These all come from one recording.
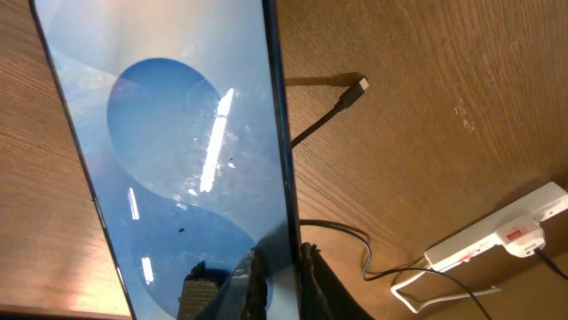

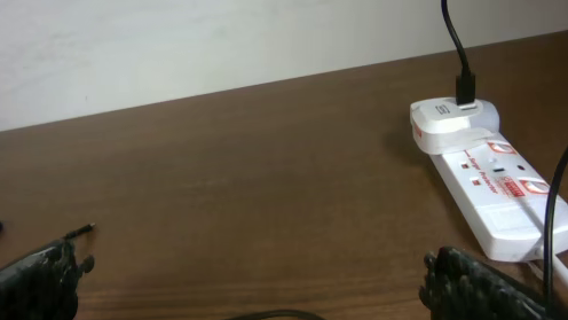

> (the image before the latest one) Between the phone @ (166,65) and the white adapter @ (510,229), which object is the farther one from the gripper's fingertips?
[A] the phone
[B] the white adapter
[B]
